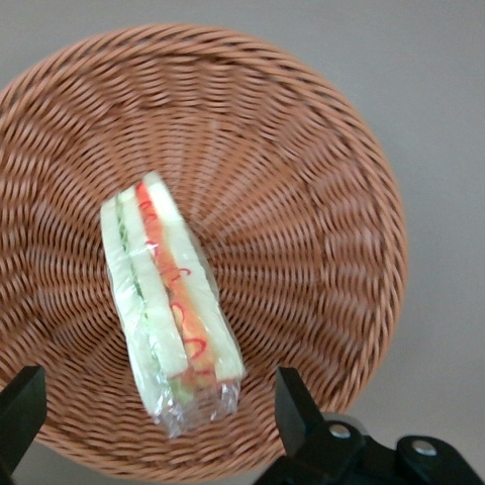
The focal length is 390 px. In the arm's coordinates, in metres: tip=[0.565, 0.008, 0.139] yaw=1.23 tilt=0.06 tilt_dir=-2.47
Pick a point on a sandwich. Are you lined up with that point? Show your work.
Sandwich: pixel (164, 304)
Where the gripper would land: (166, 361)
Gap right in the image: about -0.002 m
Gap up in the image: about 0.024 m
Image right, in the arm's axes = (cos(yaw), sin(yaw)) = (cos(1.23), sin(1.23)) = (0.334, 0.942)
Image up, in the arm's axes = (-sin(yaw), cos(yaw)) = (-0.942, 0.334)
Move = gap right * image right + gap up * image up = -0.002 * (0.334, 0.942) + 0.024 * (-0.942, 0.334) = (-0.023, 0.006) m
New position = tip + move = (0.565, 0.008) + (-0.023, 0.006) = (0.542, 0.014) m
Length of the move = sqrt((-0.023)^2 + 0.006^2) = 0.024 m
Lined up (within 0.02 m)? 0.024 >= 0.02, so no
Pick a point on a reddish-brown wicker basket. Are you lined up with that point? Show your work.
Reddish-brown wicker basket: pixel (300, 201)
Where the gripper would land: (166, 361)
Gap right in the image: about 0.084 m
Gap up in the image: about 0.068 m
Image right, in the arm's axes = (cos(yaw), sin(yaw)) = (cos(1.23), sin(1.23)) = (0.334, 0.942)
Image up, in the arm's axes = (-sin(yaw), cos(yaw)) = (-0.942, 0.334)
Move = gap right * image right + gap up * image up = 0.084 * (0.334, 0.942) + 0.068 * (-0.942, 0.334) = (-0.036, 0.102) m
New position = tip + move = (0.565, 0.008) + (-0.036, 0.102) = (0.529, 0.110) m
Length of the move = sqrt((-0.036)^2 + 0.102^2) = 0.108 m
Lined up (within 0.02 m)? 0.108 >= 0.02, so no
